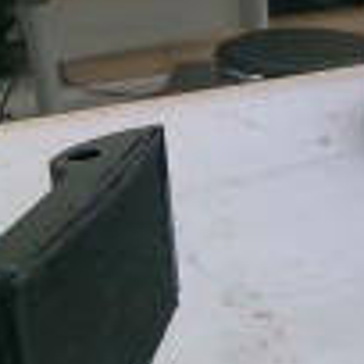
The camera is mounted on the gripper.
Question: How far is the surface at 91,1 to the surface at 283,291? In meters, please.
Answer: 1.806 m.

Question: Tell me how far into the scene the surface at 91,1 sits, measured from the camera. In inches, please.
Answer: 78.1 in.

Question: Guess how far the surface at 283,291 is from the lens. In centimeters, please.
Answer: 25.7 cm.

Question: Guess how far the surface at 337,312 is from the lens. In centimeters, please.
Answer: 24.1 cm.

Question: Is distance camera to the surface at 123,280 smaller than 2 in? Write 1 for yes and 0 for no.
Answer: 0

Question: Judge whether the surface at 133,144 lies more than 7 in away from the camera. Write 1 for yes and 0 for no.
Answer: 0

